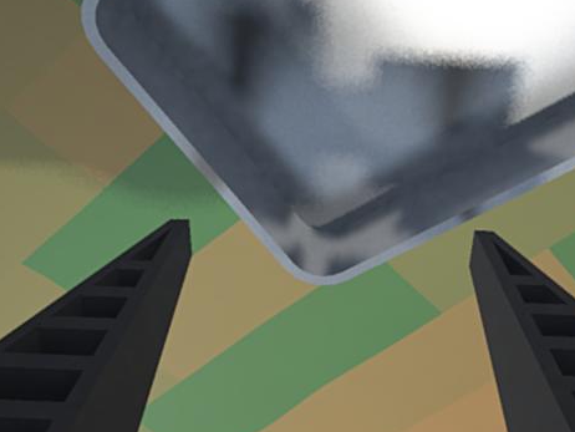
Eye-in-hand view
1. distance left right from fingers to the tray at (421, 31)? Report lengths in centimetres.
right 2.0 cm
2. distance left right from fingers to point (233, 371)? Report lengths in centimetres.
left 3.2 cm
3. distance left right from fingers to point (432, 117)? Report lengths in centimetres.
right 2.4 cm
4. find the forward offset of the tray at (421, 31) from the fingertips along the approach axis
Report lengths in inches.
1.0 in
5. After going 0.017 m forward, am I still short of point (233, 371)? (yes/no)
yes
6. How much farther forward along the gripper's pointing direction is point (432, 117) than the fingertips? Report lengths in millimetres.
27 mm
